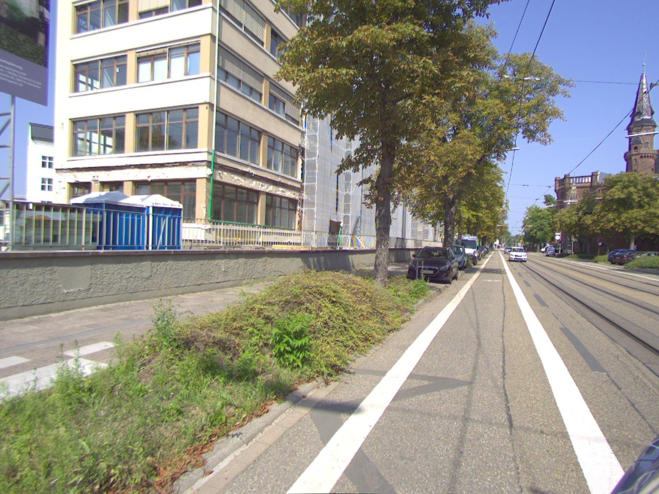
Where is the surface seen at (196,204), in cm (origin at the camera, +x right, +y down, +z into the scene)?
(-769, -236, 2378)

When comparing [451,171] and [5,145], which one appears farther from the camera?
[451,171]

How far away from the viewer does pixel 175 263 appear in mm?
9143

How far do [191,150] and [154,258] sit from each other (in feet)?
55.3

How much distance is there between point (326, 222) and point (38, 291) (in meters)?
30.0

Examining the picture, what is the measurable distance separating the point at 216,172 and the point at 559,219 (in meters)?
74.5

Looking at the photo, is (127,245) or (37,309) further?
(127,245)

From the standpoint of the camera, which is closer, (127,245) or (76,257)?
(76,257)

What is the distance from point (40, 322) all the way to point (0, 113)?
3448mm

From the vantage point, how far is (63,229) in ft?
26.8

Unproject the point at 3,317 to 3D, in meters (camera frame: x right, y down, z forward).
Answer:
(-4.74, 0.98, 6.02)

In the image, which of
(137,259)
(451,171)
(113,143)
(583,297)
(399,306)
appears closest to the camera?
(137,259)

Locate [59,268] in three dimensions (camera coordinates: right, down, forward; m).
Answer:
(-4.41, 0.34, 6.74)

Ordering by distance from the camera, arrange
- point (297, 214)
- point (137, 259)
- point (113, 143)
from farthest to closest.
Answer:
point (297, 214), point (113, 143), point (137, 259)

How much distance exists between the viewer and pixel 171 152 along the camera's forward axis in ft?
80.0

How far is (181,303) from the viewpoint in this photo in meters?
7.99

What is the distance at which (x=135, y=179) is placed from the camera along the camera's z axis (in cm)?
2587

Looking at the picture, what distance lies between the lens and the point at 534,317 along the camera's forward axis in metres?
8.36

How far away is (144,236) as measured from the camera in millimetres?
9751

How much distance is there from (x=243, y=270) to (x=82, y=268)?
486cm

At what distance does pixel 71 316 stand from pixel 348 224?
33.4 m

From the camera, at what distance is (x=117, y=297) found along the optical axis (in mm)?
7732

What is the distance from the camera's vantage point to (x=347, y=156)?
10.6 m
